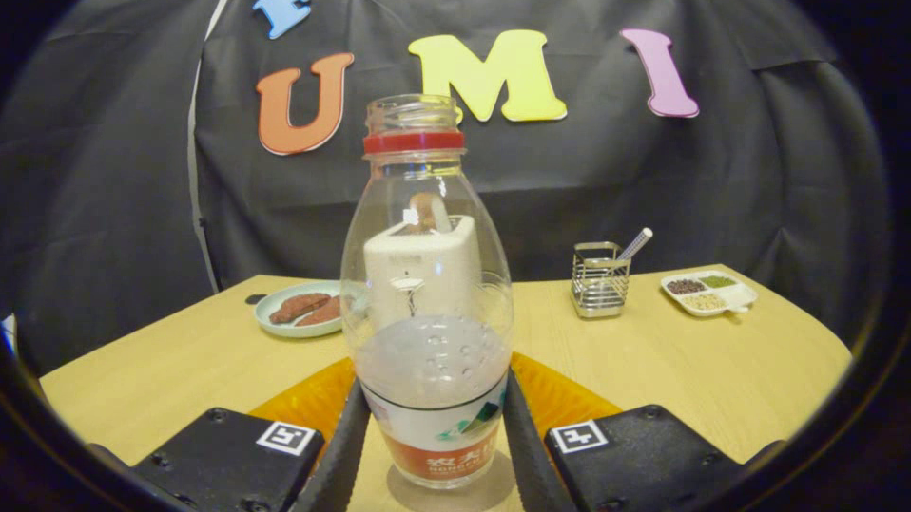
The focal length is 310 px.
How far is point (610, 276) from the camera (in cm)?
37.6
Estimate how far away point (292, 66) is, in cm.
72.1
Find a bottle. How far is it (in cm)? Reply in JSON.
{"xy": [427, 302], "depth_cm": 9.0}
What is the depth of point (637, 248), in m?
0.335
